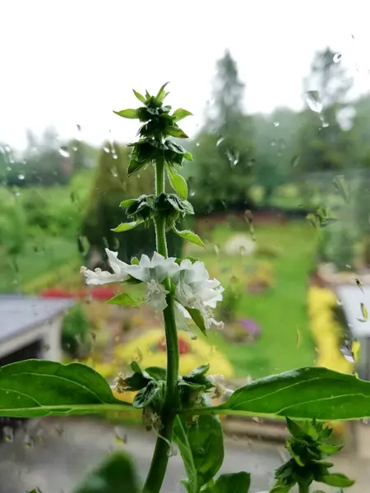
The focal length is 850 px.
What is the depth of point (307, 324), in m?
0.258
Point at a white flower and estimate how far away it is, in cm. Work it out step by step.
Position in the image: (198, 290)
Edge pixels: (183, 260), (215, 324)
Size in pixels = sqrt((215 - 183)^2 + (324 - 260)^2) = 72 px
Real size: about 1.6 cm
Depth = focal length * real size / size in pixels = 850 * 1.6 / 72 = 18.9 cm
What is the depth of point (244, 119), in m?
0.264
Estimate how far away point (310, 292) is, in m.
0.260
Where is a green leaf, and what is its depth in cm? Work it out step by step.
Position in the image: (200, 449)
Edge pixels: (197, 491), (200, 416)
Size in pixels = sqrt((200 - 197)^2 + (491 - 416)^2) = 75 px
Real size: about 1.8 cm
Depth = focal length * real size / size in pixels = 850 * 1.8 / 75 = 20.4 cm
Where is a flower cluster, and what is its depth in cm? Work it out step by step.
Position in the image: (181, 276)
Edge pixels: (82, 268), (220, 299)
Size in pixels = sqrt((220 - 82)^2 + (299 - 268)^2) = 141 px
Real size: about 3.1 cm
Depth = focal length * real size / size in pixels = 850 * 3.1 / 141 = 18.7 cm
